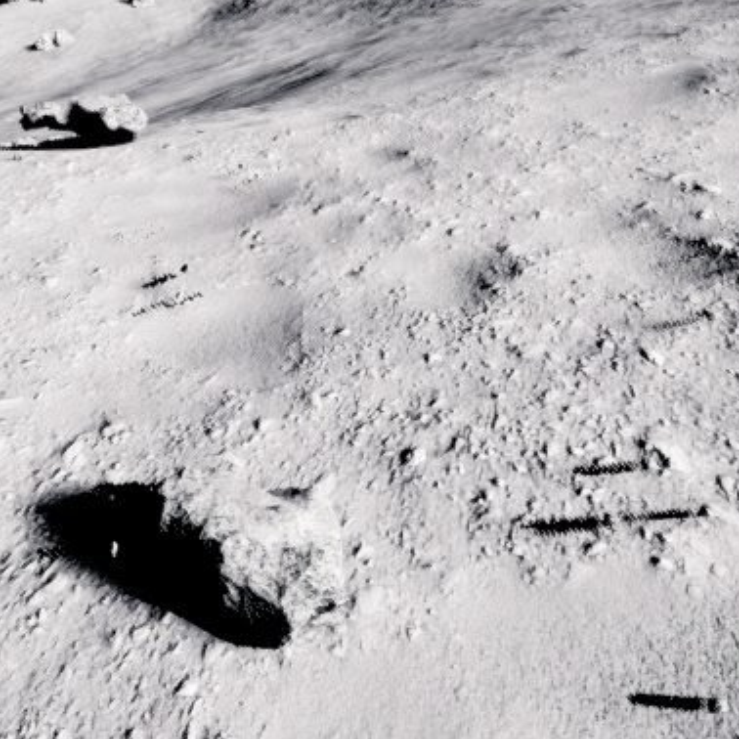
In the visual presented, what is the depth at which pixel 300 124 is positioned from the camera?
609 centimetres

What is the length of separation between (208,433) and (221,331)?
0.83m

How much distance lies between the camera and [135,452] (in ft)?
8.83

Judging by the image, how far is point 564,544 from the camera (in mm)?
2105

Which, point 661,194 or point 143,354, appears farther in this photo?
point 661,194

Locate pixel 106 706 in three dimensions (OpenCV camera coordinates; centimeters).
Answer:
(-77, 97, 184)

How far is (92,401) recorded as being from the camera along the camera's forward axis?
9.63ft

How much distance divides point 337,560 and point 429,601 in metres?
0.31

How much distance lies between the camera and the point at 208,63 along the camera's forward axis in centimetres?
4971

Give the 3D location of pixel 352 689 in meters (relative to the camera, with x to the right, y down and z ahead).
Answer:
(-0.06, 0.86, 1.82)

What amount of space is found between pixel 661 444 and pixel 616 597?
2.16 ft

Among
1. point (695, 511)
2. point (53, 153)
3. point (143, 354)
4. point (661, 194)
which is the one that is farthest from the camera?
point (53, 153)

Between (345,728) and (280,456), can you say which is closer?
(345,728)

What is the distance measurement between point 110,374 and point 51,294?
2.91 feet

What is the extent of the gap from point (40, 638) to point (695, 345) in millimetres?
2721

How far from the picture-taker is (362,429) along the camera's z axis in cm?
263

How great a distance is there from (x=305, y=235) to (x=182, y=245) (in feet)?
2.78

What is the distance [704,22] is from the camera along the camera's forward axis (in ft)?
25.9

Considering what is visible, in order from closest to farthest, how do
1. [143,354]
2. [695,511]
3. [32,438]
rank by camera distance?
[695,511] < [32,438] < [143,354]

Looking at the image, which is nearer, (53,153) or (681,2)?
(53,153)

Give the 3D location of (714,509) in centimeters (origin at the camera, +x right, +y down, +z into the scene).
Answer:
(106, 42, 215)

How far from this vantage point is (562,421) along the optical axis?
2.53 meters

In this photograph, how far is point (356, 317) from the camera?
3317 mm
